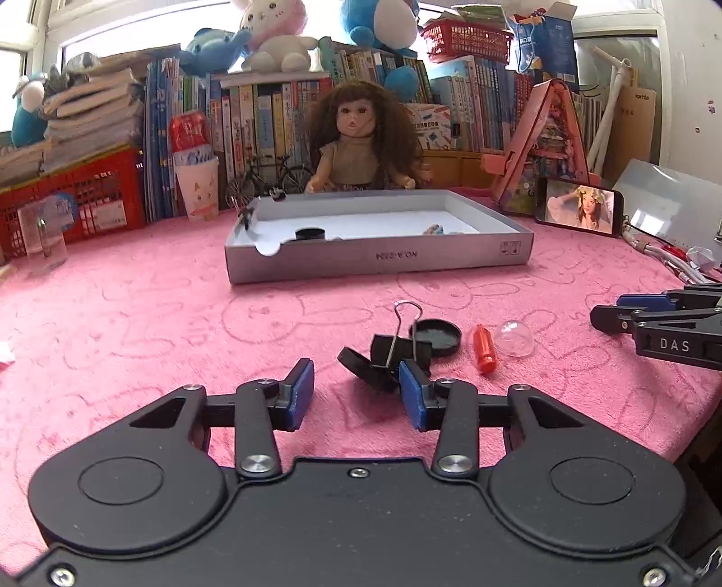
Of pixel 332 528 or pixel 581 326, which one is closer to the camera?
pixel 332 528

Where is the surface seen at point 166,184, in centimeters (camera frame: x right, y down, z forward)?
(-34.5, -17.9, 51.6)

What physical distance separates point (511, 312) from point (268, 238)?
287 mm

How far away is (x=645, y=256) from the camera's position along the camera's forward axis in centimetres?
36.6

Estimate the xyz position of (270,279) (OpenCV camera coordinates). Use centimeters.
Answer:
(-7.7, -0.4, 28.6)

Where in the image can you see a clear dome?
[515,339]

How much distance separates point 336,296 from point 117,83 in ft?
1.786

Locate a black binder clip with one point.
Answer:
[400,350]

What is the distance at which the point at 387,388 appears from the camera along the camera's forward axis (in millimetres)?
155

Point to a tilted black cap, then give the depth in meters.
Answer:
(361, 366), 0.153 meters

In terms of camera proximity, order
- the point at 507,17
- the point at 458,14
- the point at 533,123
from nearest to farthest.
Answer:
1. the point at 533,123
2. the point at 458,14
3. the point at 507,17

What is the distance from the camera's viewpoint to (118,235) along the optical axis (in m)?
0.477

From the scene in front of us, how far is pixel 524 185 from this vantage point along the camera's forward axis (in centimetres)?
50.3

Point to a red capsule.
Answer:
(484,355)

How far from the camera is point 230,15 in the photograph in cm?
56.6

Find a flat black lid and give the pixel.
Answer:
[435, 337]

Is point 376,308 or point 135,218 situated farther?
point 135,218

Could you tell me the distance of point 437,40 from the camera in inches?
24.55

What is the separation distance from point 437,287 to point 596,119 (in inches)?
31.40

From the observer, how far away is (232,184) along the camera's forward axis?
0.574m

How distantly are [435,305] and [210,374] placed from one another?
16.7 centimetres

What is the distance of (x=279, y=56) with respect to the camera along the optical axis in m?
0.542
